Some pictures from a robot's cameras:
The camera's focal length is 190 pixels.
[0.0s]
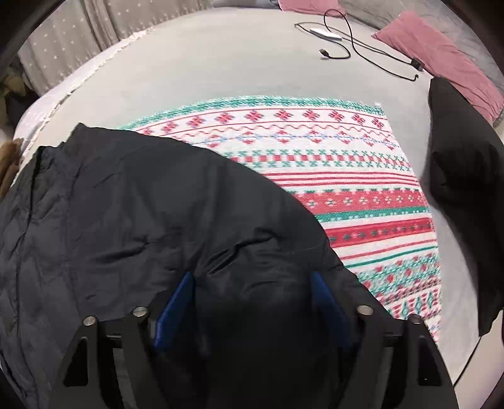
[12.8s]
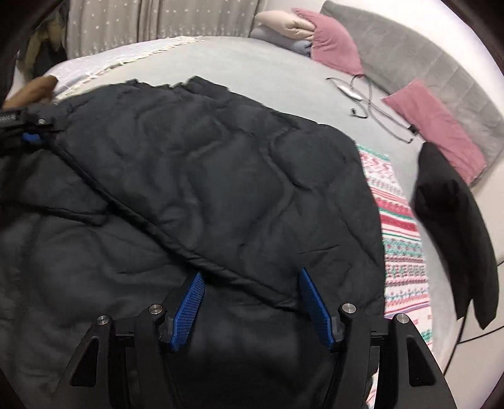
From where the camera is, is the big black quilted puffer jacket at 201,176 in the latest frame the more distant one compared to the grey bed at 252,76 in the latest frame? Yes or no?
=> No
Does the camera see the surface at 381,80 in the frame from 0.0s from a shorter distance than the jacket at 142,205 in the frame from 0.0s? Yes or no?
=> No
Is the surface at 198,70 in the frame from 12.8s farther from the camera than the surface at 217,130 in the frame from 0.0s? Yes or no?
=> Yes
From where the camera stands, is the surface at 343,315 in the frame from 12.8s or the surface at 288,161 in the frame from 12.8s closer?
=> The surface at 343,315 in the frame from 12.8s
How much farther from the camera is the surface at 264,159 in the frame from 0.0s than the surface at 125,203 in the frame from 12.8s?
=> 2.6 centimeters
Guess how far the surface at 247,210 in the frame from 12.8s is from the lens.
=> 11.8 centimeters
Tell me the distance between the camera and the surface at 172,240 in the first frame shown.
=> 11.0 centimeters
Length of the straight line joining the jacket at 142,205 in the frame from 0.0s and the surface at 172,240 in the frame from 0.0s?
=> 3.5 centimeters
